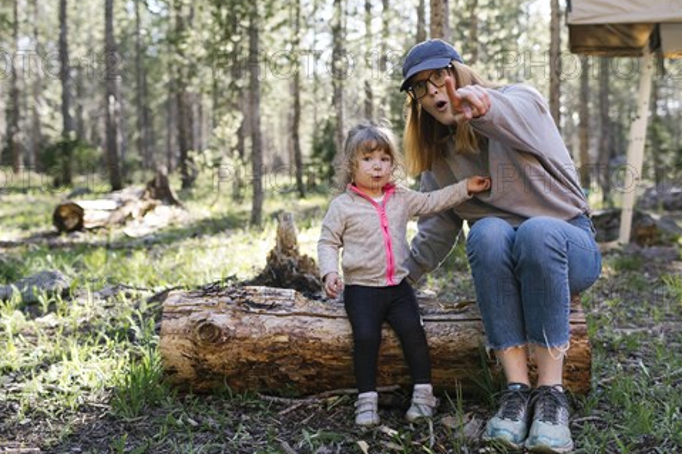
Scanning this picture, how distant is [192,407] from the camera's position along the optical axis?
313 centimetres

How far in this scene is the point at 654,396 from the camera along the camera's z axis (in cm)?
317

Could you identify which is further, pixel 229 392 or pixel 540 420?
pixel 229 392

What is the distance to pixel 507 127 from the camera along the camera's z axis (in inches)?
113

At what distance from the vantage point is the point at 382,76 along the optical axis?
653 inches

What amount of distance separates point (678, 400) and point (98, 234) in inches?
321

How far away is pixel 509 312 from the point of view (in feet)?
9.41

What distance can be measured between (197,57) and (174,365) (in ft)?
46.0

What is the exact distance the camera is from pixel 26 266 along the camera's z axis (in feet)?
20.4

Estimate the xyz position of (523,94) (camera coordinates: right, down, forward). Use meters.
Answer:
(0.82, -0.60, 3.02)

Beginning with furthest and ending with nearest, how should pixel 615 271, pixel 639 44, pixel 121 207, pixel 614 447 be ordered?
pixel 121 207, pixel 639 44, pixel 615 271, pixel 614 447

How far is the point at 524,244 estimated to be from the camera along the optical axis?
2.82 metres

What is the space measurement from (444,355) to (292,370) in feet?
2.36

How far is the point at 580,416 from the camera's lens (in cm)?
296

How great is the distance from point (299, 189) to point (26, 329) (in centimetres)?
1271

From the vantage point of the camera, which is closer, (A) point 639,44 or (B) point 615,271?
(B) point 615,271

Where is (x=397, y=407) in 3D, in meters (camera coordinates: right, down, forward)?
(0.26, 0.84, 3.13)

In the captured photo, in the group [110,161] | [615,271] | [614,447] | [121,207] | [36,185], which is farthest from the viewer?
[36,185]

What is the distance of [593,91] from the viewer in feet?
119

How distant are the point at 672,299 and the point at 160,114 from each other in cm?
4140

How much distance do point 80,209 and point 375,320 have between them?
761 centimetres

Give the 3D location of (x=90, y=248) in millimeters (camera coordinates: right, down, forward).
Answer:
(-2993, 254, 8092)

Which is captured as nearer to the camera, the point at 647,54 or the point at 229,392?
the point at 229,392
